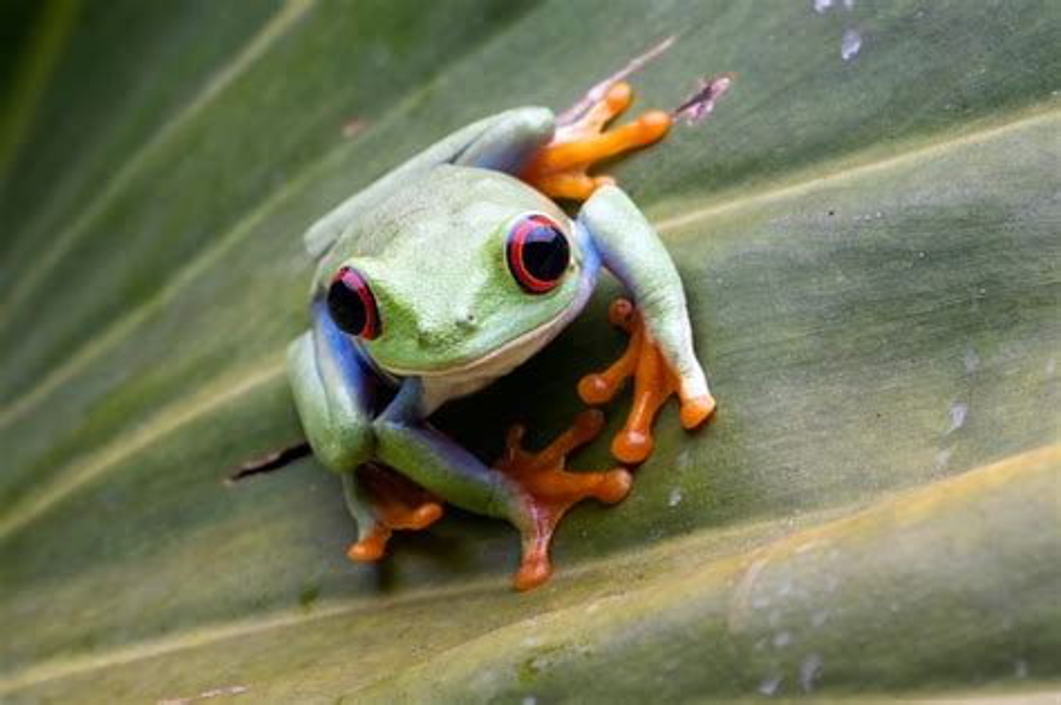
Prompt: Find the true width of the red-eyed tree frog at 480,321. (Unit: millimetres)
Response: 34

Prompt: Need depth of the red-eyed tree frog at 480,321 from the camera. (Unit: millimetres)
Response: 149

